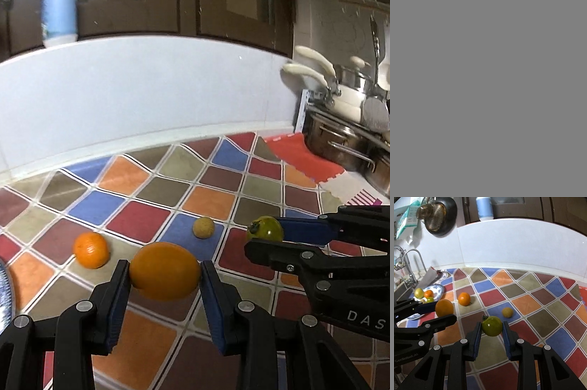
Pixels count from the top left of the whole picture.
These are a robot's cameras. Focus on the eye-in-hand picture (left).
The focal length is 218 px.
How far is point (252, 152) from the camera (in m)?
0.438
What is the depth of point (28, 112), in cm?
27.1
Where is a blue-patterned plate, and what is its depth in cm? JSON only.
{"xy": [2, 281], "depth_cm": 19.3}
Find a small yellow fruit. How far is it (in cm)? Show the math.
Location: (203, 227)
Edge pixels: (192, 227), (214, 227)
Size in pixels = 214 - 192 = 22 px
True size: about 2.6 cm
Depth = focal length * true size / size in pixels = 218 * 2.6 / 22 = 25.8 cm
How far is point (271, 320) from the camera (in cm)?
6.5
